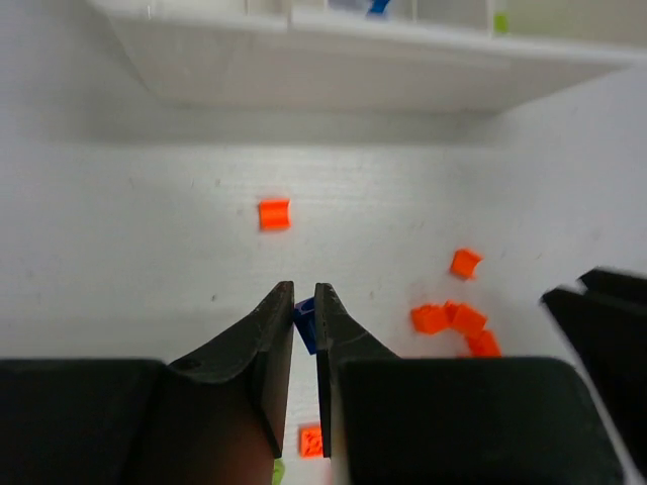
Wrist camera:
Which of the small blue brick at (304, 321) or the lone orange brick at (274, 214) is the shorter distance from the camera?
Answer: Going with the small blue brick.
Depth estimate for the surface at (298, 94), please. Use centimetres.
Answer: 20.3 centimetres from the camera.
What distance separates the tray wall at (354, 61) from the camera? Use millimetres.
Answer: The tray wall at (354, 61) sits about 165 millimetres away.
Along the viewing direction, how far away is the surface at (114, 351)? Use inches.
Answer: 7.8 inches or so.
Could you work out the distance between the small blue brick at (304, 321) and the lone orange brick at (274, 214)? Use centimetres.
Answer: Around 9.2 centimetres, point to point.
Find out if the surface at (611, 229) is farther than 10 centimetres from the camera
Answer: yes
